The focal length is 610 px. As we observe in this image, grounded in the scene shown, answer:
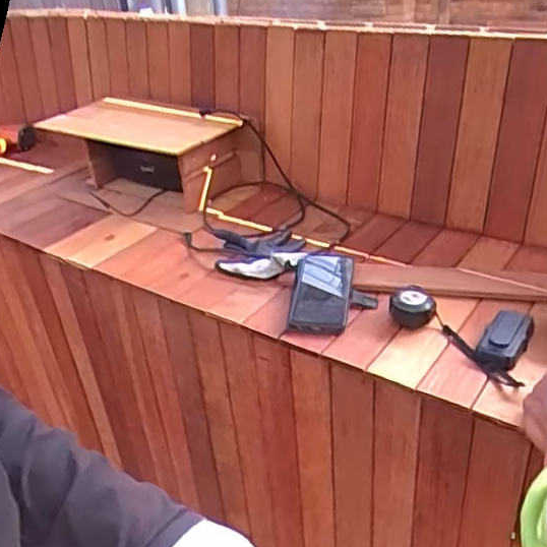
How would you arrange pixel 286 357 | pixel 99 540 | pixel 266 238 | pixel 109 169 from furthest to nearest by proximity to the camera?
pixel 109 169, pixel 266 238, pixel 286 357, pixel 99 540

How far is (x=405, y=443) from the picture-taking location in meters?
0.826

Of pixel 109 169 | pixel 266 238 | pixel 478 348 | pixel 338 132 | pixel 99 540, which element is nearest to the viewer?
pixel 99 540

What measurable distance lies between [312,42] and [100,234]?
0.555m

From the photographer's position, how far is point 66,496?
444 millimetres

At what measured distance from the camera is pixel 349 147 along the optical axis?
3.946 ft

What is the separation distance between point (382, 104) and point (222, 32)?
0.402 metres

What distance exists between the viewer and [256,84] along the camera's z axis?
4.199 ft

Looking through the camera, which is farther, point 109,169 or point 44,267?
point 109,169

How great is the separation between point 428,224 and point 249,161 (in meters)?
0.400

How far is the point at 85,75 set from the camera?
154.6 centimetres

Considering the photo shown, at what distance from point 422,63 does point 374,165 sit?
21.3 centimetres

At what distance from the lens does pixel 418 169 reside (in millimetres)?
1131

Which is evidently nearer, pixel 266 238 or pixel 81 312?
pixel 266 238

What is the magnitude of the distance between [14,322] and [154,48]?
71.1 centimetres

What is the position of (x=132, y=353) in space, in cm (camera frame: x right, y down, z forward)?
(-26.8, 15.2, 116.2)

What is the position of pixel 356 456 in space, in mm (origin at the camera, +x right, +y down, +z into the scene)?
(123, 270, 904)

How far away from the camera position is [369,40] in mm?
1077

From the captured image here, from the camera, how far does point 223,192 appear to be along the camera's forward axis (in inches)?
51.84

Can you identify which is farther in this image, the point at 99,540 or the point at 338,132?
the point at 338,132

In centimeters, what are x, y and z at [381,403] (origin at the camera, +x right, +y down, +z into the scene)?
(14.3, 17.2, 80.7)

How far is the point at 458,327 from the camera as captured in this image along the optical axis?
830 millimetres

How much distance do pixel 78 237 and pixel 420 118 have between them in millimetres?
675
